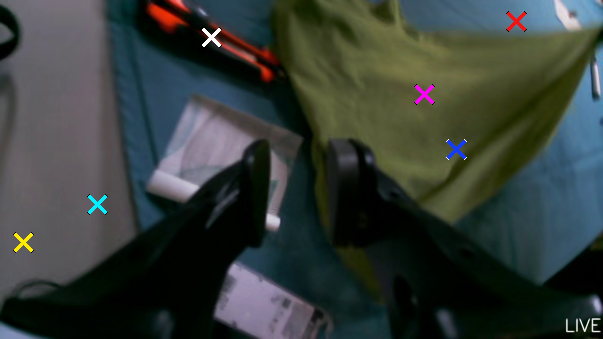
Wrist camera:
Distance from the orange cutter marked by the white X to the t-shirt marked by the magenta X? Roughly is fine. ~249 mm.
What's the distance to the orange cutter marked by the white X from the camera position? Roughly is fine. ~243 mm.
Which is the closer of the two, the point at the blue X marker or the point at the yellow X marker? The point at the yellow X marker.
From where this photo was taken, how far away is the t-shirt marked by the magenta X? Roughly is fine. ~316 mm.
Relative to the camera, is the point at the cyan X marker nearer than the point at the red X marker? Yes.
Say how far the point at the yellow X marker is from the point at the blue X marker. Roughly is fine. ~447 mm.
